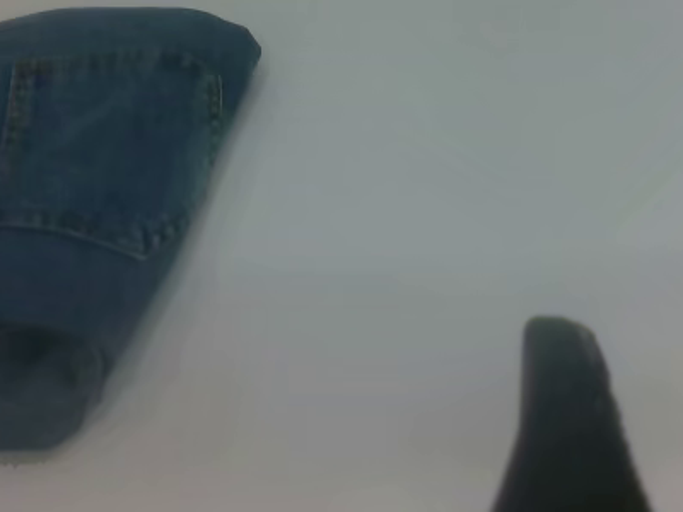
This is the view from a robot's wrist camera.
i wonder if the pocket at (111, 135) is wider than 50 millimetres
yes
